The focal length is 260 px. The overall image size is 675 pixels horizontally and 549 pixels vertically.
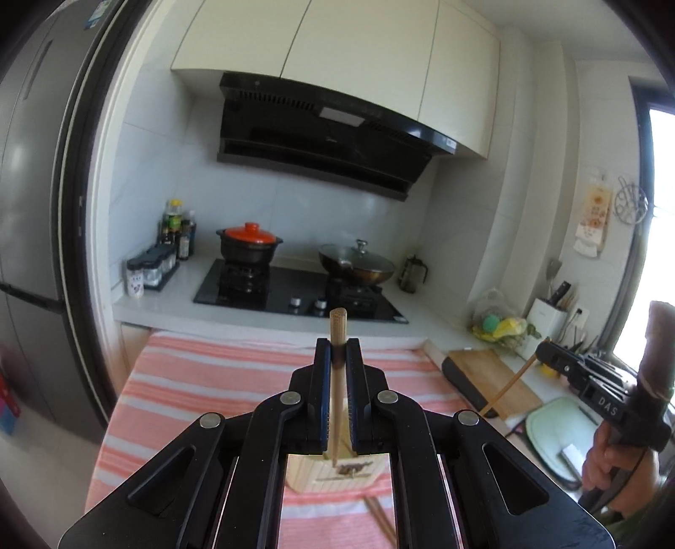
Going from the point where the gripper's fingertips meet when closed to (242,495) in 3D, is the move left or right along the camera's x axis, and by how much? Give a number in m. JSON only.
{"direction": "left", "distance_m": 0.019}

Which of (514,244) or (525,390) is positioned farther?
(514,244)

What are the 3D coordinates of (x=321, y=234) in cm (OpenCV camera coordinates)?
(-6.6, -21.7, 123.9)

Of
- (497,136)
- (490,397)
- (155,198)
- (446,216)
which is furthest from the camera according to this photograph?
(446,216)

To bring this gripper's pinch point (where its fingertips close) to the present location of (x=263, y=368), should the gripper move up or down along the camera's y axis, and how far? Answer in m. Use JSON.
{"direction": "down", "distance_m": 0.188}

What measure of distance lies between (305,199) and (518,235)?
98.2 centimetres

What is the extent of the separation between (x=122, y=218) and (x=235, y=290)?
0.454 m

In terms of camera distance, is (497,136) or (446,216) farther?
(446,216)

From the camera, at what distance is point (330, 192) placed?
46.45 inches

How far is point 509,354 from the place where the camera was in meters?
0.855

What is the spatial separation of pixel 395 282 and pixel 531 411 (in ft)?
3.241

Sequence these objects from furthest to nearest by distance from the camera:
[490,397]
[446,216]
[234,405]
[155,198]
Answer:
[446,216], [155,198], [490,397], [234,405]

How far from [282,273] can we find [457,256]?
0.774 m

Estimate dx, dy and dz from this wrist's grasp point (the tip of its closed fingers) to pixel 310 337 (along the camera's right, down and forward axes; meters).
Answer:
(-0.072, 0.132, 0.602)

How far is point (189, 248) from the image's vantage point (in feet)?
3.321

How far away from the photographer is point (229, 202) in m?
1.074

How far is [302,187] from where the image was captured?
44.84 inches

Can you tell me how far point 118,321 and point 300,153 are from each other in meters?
0.901

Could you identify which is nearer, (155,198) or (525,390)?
(525,390)

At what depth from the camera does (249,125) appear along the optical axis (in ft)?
2.709

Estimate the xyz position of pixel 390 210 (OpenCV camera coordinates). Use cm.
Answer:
(28.2, -35.1, 128.4)

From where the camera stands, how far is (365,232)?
50.90 inches

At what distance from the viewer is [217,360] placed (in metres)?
0.584

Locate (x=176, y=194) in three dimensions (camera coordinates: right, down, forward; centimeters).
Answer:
(-72.4, -38.6, 98.1)

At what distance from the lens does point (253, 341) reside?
0.688 metres

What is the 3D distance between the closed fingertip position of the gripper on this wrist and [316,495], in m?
0.382

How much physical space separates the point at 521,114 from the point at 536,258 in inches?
24.64
